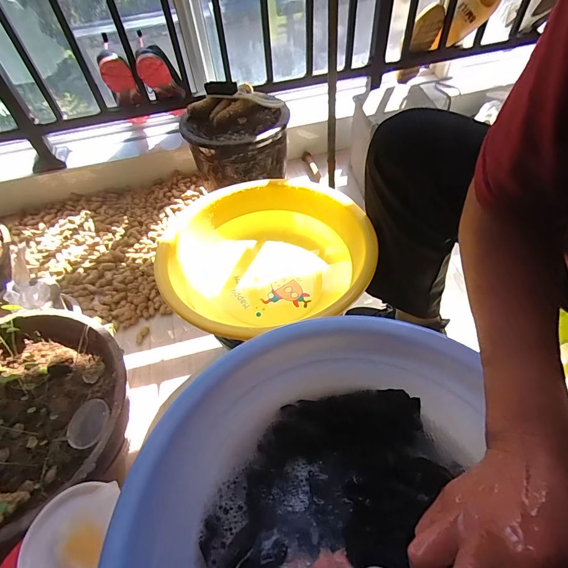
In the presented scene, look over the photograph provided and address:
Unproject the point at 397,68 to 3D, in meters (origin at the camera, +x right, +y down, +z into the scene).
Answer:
(0.376, -0.714, 1.159)

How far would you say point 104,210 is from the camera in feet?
3.67

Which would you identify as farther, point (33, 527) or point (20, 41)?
point (20, 41)

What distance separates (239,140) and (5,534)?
0.77m

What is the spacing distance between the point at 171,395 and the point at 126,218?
1.958ft

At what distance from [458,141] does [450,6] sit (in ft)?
3.24

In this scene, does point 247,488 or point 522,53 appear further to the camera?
point 522,53

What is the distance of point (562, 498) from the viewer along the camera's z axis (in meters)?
0.20

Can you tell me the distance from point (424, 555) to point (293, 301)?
16.20 inches

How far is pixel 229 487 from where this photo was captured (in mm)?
387

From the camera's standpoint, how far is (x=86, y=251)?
1.01 m

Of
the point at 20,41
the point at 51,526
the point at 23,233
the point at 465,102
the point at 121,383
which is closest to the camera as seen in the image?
the point at 51,526

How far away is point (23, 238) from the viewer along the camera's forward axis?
3.467 ft

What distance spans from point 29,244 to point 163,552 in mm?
1023

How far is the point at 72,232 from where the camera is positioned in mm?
1058

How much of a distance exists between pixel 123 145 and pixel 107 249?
391 millimetres

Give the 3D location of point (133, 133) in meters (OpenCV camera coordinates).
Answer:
(-0.501, -0.503, 1.166)

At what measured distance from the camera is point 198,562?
1.177 feet

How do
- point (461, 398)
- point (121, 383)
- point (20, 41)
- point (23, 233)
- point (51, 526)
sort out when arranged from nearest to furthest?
point (461, 398) < point (51, 526) < point (121, 383) < point (20, 41) < point (23, 233)

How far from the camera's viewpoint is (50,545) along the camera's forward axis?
40.8 cm

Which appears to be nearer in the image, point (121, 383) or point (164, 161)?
point (121, 383)

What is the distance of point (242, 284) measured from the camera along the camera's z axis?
0.62 m

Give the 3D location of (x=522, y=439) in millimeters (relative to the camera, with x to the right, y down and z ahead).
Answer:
(158, 103, 230)
